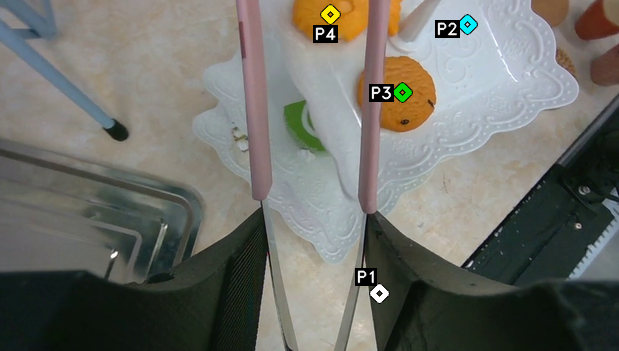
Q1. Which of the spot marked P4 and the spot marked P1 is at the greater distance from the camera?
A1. The spot marked P4.

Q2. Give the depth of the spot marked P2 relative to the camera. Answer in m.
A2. Around 0.181 m.

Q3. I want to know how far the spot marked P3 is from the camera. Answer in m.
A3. Around 0.169 m.

